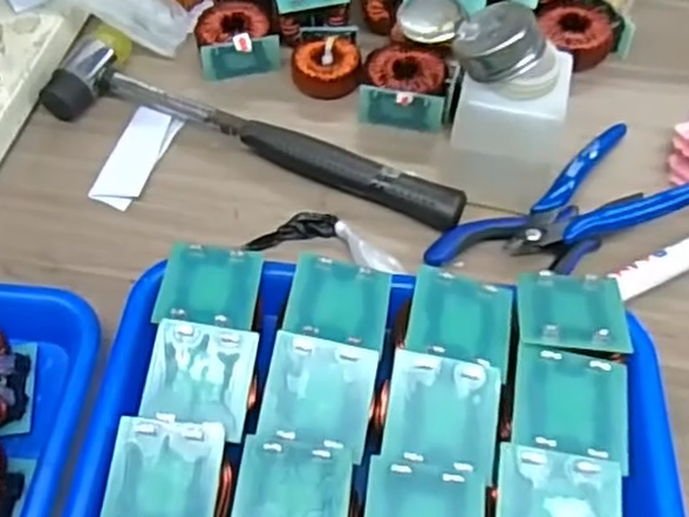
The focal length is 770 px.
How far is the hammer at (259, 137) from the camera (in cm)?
46.1
